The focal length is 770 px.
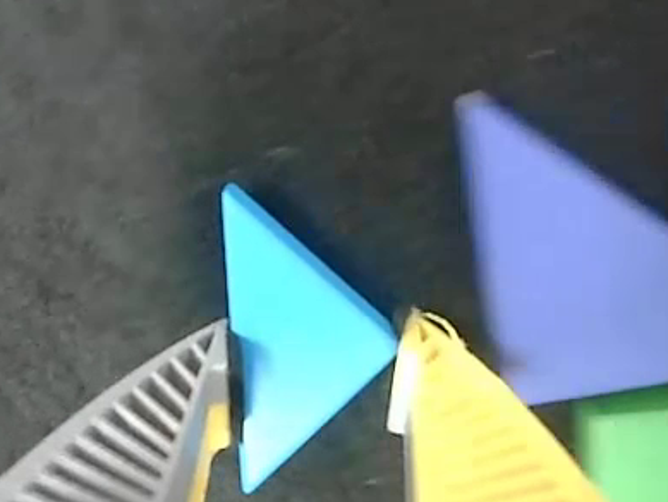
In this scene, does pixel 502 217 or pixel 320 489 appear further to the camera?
pixel 320 489

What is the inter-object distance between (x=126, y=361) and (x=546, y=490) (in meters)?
0.074

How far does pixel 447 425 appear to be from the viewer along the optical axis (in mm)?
105

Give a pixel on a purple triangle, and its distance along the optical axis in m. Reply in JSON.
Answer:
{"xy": [582, 275], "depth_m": 0.117}

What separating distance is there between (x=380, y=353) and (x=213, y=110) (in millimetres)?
45

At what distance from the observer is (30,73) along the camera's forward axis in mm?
116

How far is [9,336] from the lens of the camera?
134 mm

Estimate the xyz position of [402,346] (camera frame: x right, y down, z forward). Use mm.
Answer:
(11, 15, 120)

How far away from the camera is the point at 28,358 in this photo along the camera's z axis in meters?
0.135

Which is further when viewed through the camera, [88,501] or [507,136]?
[507,136]

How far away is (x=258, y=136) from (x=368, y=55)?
21 mm

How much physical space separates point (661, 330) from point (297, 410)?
0.186 ft

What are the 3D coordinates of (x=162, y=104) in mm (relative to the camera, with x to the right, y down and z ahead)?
(-26, -22, 117)

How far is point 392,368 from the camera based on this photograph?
0.130 m

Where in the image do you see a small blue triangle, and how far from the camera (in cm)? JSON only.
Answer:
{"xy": [292, 320], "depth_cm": 11.8}

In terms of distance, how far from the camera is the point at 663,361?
0.398ft

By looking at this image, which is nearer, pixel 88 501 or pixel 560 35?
pixel 88 501

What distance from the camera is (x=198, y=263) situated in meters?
0.127

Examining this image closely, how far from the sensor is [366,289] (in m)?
0.127
